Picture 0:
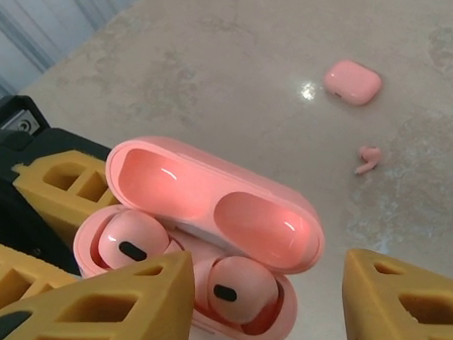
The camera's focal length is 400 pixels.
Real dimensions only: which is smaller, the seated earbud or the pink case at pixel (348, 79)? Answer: the seated earbud
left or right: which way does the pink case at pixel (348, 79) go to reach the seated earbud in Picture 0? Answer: left
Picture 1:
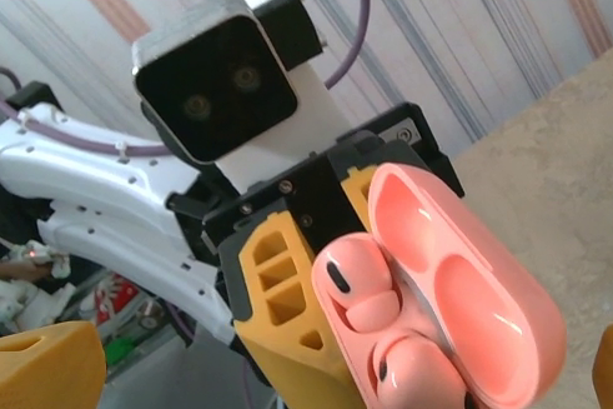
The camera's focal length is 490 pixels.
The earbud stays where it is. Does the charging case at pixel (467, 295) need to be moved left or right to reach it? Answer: left
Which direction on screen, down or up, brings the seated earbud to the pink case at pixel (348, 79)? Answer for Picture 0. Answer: up
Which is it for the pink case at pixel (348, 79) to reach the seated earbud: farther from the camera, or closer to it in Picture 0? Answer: closer
